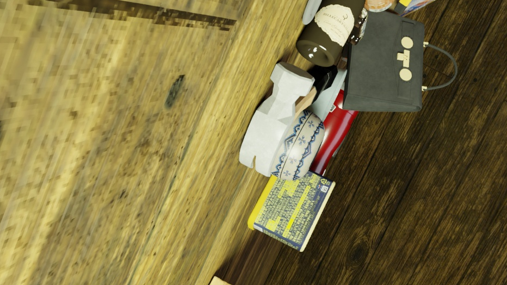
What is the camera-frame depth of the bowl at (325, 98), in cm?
85.0
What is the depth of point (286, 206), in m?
0.836
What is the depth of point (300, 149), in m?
0.705
